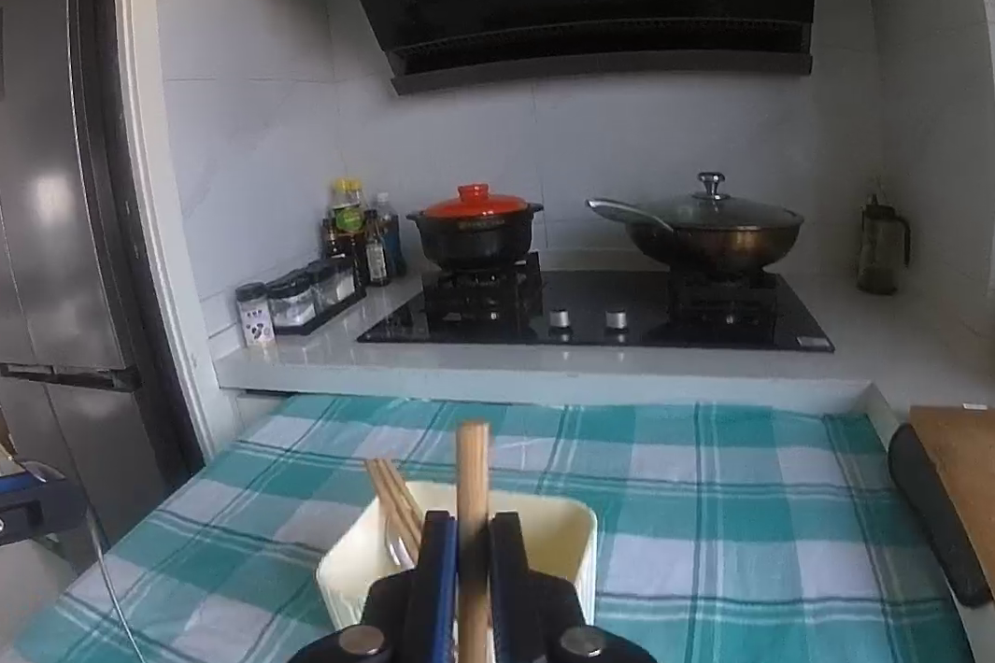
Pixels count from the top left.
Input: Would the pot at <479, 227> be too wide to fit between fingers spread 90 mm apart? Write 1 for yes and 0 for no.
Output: 1
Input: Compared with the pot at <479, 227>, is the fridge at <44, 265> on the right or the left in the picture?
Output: left
